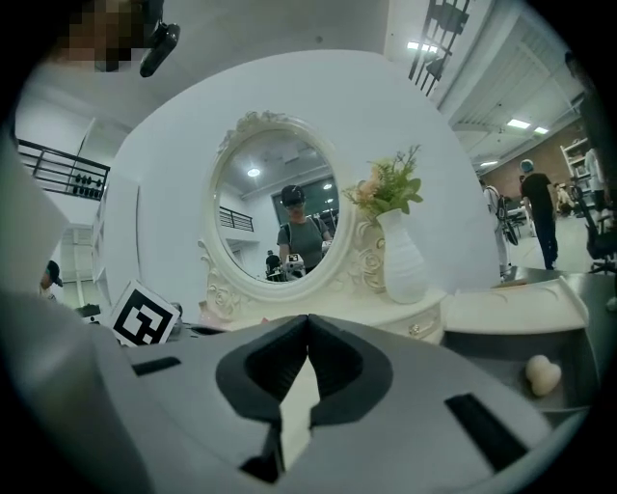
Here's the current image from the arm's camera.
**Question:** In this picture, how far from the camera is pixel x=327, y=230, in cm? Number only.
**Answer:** 41.9

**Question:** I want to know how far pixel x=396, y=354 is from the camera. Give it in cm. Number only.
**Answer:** 5.2

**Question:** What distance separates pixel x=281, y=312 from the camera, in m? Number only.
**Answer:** 0.420

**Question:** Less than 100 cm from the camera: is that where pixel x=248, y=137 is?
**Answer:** Yes

